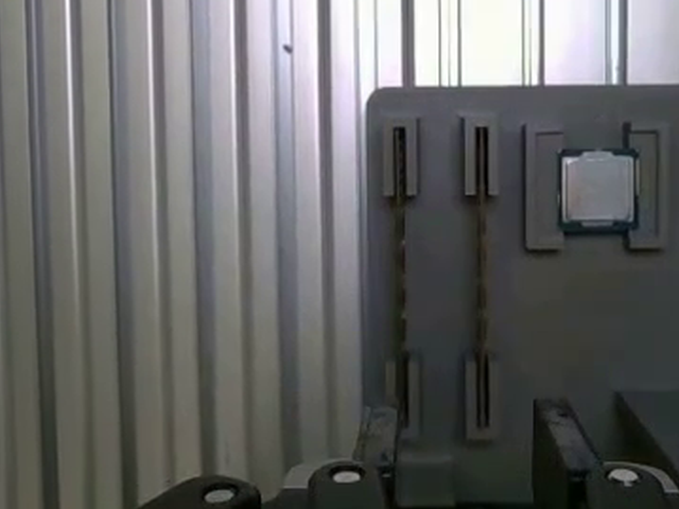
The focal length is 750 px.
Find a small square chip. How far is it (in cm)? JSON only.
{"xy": [598, 178], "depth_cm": 33.5}
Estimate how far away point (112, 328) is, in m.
0.360
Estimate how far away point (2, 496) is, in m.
0.366
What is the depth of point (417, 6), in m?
0.351
